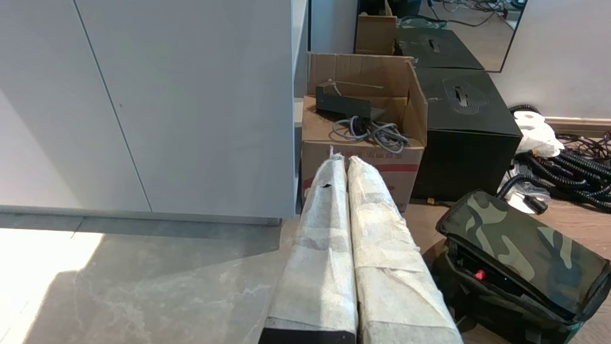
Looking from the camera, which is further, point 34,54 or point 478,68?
point 478,68

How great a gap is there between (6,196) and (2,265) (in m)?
0.197

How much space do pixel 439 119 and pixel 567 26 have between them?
1.836 ft

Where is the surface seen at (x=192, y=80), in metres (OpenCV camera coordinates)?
(-0.180, -0.145, 0.616)

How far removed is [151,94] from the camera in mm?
633

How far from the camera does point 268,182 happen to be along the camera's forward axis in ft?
2.493

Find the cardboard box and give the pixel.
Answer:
[360, 153]

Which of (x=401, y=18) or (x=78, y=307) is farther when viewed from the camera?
(x=401, y=18)

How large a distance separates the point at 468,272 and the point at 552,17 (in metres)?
0.838

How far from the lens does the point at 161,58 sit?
0.592 metres

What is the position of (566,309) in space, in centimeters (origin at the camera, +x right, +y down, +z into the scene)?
(44.5, 23.4, 63.3)

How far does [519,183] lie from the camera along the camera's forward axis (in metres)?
1.071

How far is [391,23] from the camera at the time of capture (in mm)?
1119

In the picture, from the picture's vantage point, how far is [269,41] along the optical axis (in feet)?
1.868

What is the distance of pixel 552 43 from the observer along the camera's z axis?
1145 millimetres

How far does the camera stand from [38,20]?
560 millimetres

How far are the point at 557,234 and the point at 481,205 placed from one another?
14.8 centimetres

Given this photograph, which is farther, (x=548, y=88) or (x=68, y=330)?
(x=548, y=88)
